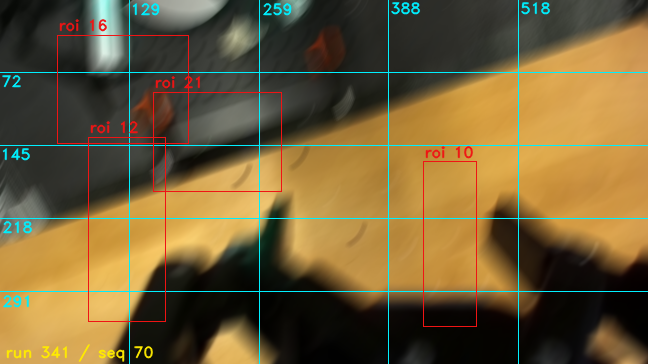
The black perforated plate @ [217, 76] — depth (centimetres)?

roughly 47.2cm

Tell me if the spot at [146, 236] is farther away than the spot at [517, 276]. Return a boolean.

true

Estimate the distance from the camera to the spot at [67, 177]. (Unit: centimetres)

roughly 48.2cm

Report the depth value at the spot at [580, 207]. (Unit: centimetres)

roughly 53.4cm

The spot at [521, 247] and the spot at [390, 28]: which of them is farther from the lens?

the spot at [390, 28]

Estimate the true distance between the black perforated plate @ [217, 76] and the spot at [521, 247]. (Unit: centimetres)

roughly 42.7cm

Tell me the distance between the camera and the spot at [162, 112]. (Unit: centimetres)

roughly 46.1cm

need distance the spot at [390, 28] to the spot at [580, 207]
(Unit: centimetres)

roughly 37.2cm

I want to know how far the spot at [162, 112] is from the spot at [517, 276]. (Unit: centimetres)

roughly 44.1cm

